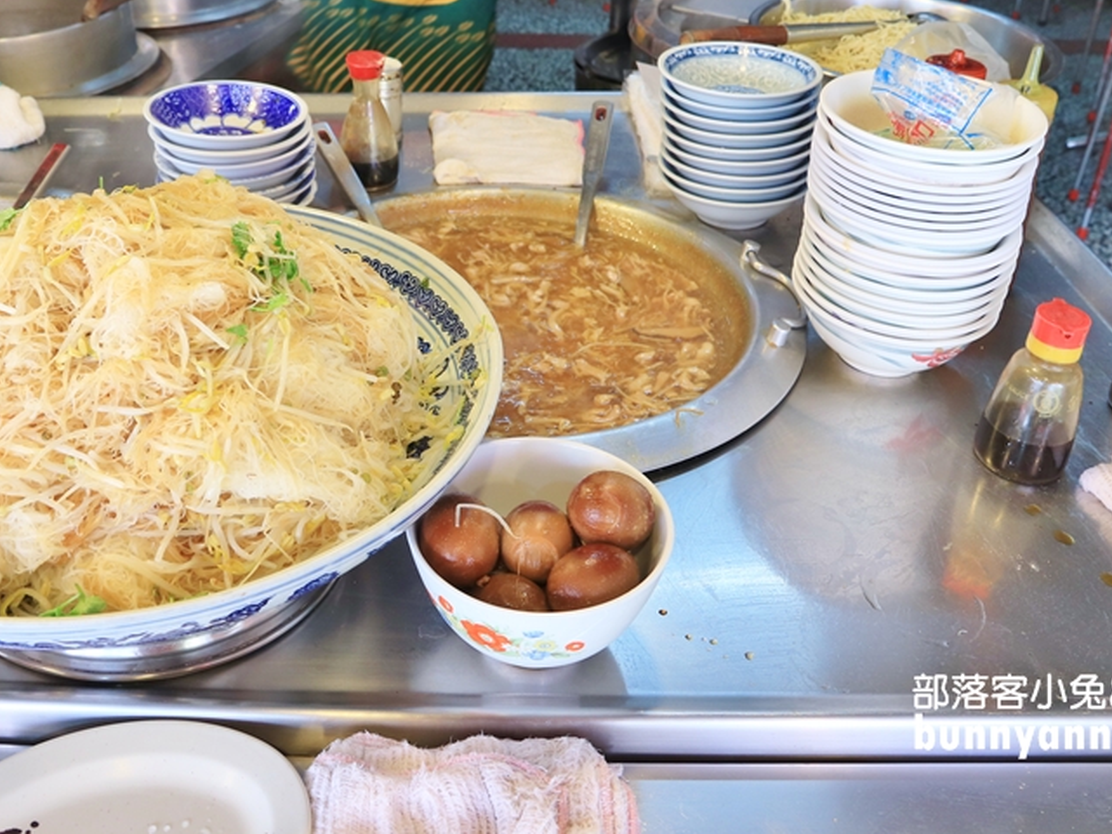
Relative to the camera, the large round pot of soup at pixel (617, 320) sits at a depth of 39 in.
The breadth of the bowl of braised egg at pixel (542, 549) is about 5 in.
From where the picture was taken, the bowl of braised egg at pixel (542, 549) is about 27 in away.
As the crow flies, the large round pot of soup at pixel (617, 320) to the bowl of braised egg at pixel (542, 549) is 13 in.
